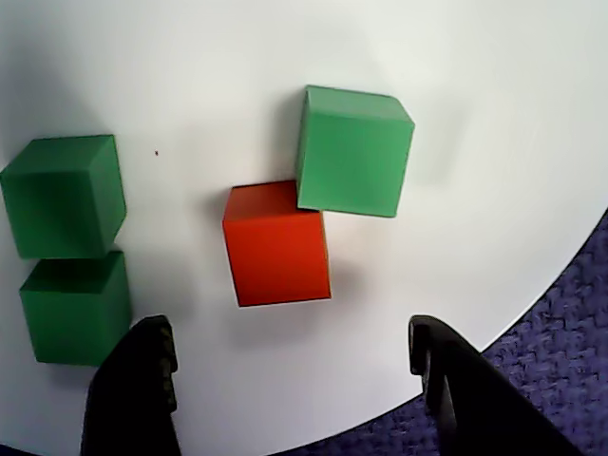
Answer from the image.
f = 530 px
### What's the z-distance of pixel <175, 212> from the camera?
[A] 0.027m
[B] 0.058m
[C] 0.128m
[C]

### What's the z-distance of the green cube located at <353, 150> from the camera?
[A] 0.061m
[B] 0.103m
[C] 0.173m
[B]

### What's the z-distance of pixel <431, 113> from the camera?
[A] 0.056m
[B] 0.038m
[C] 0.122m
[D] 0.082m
[C]

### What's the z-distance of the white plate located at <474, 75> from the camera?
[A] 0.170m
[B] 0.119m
[B]

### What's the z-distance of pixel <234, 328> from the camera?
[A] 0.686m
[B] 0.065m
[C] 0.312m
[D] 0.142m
[D]

